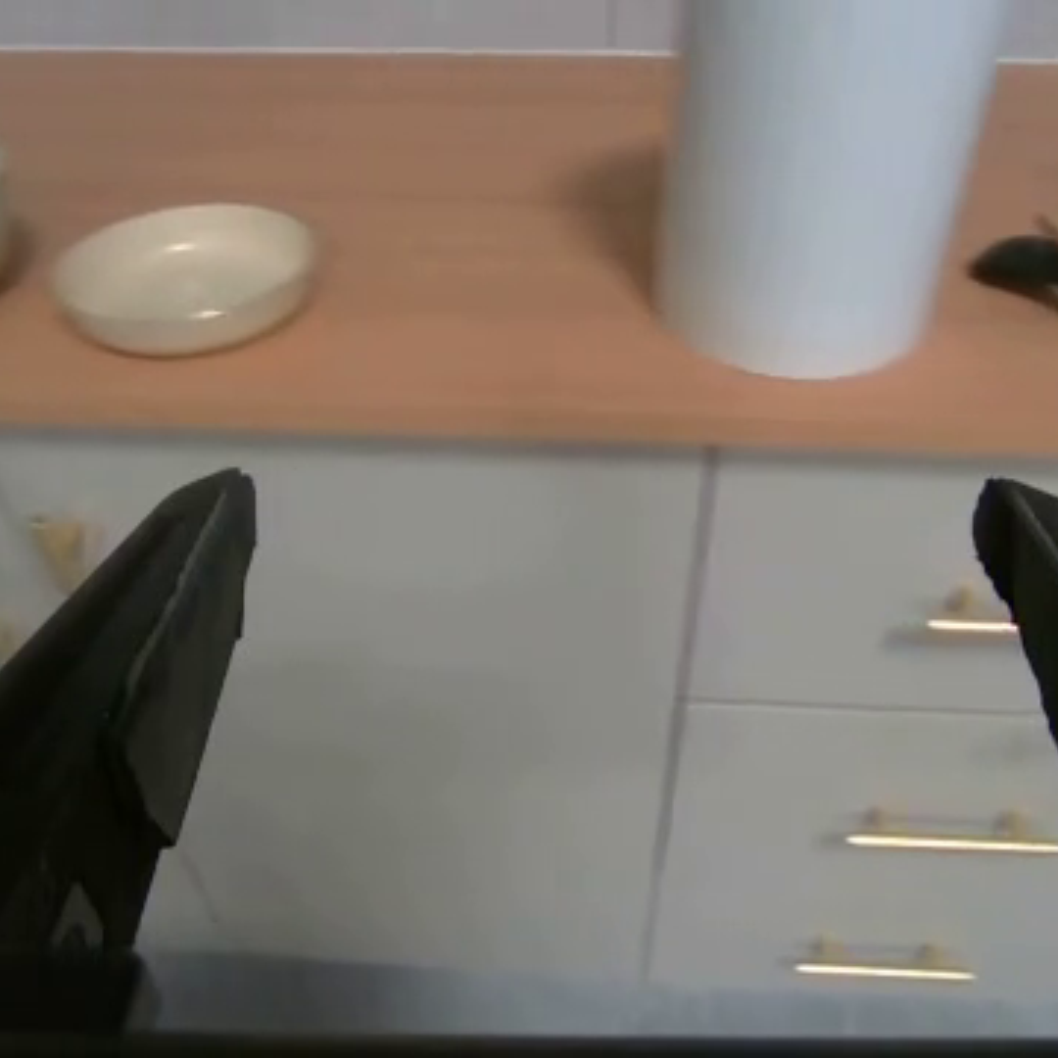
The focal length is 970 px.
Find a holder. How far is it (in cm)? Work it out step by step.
Pixel: (833, 177)
Edges: (665, 166), (960, 196)
Size in the image = √((960 - 665)² + (196 - 166)²) = 297 px
Actual size ≈ 13.1 cm
Depth = focal length · actual size / size in the image = 970 · 13.1 / 297 = 42.8 cm
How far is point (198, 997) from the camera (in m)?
0.998
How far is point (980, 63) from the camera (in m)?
0.376
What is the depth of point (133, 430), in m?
0.482
